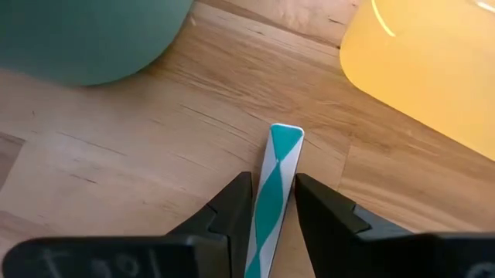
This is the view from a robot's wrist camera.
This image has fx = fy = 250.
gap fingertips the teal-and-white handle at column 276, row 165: 0.4 inches
